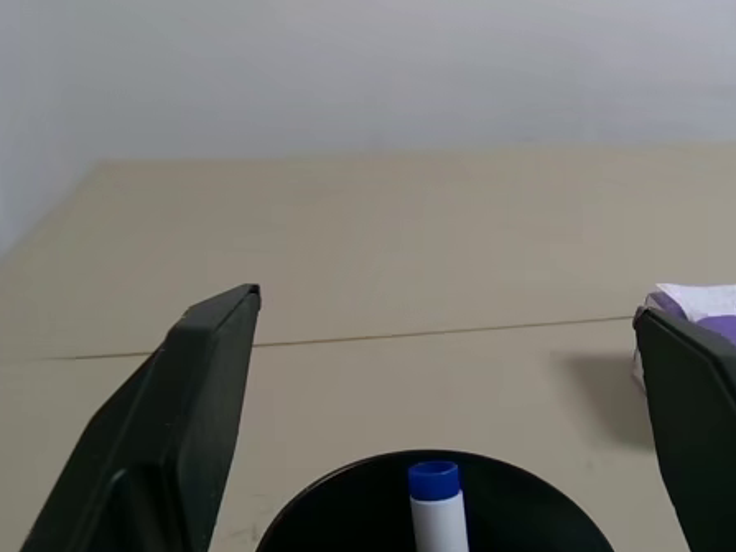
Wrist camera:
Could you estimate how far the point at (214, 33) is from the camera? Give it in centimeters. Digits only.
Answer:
105.9
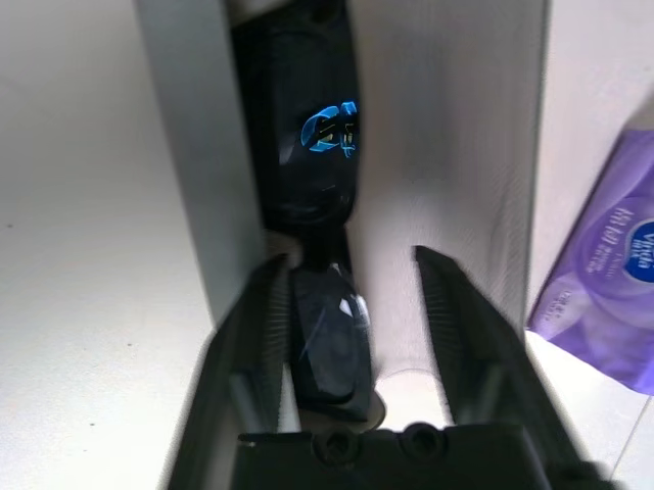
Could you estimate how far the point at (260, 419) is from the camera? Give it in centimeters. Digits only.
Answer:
8.1
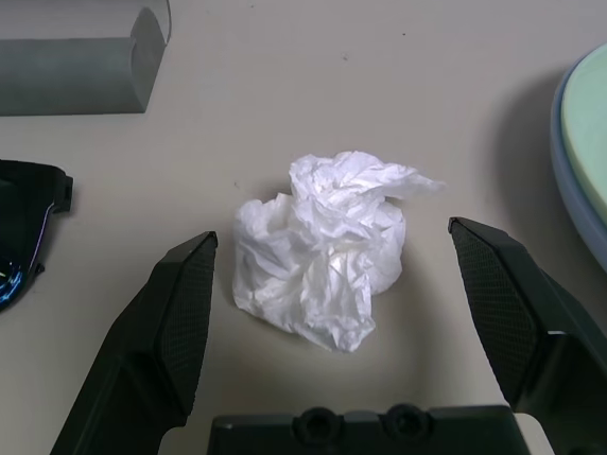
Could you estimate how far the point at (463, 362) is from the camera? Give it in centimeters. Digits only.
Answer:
12.3
